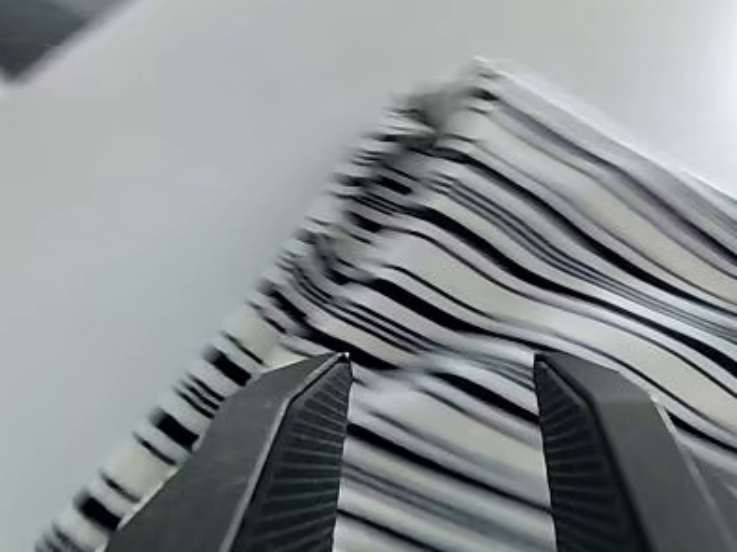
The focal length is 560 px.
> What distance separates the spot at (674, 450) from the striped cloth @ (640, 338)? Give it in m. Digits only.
0.122
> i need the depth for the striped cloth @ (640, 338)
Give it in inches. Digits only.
6.7
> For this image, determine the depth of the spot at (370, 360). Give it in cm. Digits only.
16.3
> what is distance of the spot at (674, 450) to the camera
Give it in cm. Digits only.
5.9
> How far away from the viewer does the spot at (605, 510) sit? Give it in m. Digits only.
0.058
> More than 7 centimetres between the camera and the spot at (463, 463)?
Yes.
